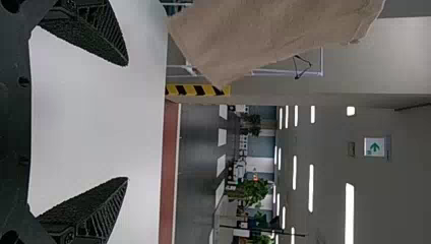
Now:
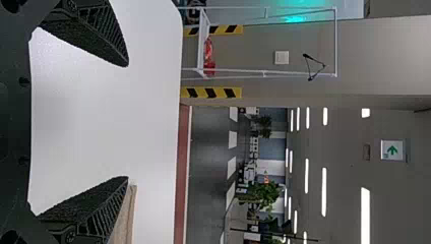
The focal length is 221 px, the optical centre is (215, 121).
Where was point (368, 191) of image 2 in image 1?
[352, 187]
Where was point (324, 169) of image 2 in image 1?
[311, 165]
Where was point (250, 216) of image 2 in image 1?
[239, 212]
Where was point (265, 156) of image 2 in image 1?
[255, 153]
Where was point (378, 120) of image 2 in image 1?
[362, 118]
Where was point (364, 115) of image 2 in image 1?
[349, 113]
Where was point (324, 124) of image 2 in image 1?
[312, 122]
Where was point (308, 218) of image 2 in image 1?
[295, 213]
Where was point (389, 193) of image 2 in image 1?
[372, 188]
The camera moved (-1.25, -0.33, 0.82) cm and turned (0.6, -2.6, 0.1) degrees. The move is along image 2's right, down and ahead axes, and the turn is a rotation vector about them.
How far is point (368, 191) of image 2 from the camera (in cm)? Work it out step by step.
In image 1: (352, 187)
Lens distortion: small
Corrected for the turn = (352, 187) rotated by (-0.6, 2.6, -0.1) degrees = (367, 191)
Disparity in x = 367 - 368 = -1 px, too small to triangulate
Depth: about 347.0 cm
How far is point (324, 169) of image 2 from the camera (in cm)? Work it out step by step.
In image 1: (311, 165)
Lens distortion: small
Corrected for the turn = (311, 165) rotated by (-0.6, 2.6, -0.1) degrees = (323, 168)
Disparity in x = 323 - 324 = -1 px, too small to triangulate
Depth: about 595.4 cm
